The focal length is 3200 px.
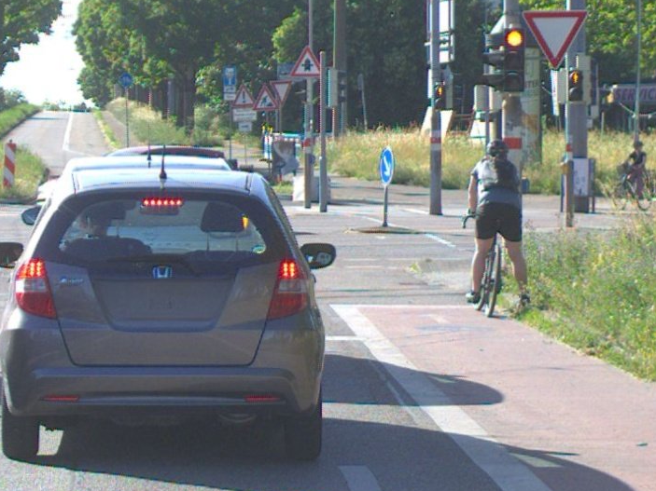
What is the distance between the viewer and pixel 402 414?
19645mm

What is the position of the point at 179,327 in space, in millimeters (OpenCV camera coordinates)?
(-747, 412, 16073)

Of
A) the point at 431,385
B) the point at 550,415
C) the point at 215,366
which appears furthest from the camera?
the point at 431,385

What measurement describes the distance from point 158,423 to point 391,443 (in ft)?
6.29

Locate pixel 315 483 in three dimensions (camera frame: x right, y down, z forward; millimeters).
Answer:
(-58, 1151, 15562)

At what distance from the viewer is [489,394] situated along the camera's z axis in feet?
70.8

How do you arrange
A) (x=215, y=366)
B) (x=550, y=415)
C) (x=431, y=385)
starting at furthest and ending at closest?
(x=431, y=385) > (x=550, y=415) > (x=215, y=366)

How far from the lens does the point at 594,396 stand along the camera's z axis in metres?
21.5

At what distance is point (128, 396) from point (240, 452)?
116cm

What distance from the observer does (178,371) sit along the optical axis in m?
16.1

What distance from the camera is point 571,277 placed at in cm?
3266

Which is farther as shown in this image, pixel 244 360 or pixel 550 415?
pixel 550 415

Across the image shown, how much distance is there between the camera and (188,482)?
15.5 m

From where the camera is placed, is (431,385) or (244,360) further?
(431,385)

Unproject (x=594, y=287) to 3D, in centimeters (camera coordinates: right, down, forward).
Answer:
(240, 37, 2882)

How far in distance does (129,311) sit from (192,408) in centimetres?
59

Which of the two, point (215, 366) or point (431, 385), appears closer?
point (215, 366)

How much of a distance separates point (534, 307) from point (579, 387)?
947 centimetres

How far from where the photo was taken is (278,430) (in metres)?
16.6

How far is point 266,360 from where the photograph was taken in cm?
1612

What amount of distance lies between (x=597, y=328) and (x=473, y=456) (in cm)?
1035

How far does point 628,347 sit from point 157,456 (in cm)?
976

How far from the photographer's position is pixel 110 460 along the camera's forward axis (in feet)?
53.8
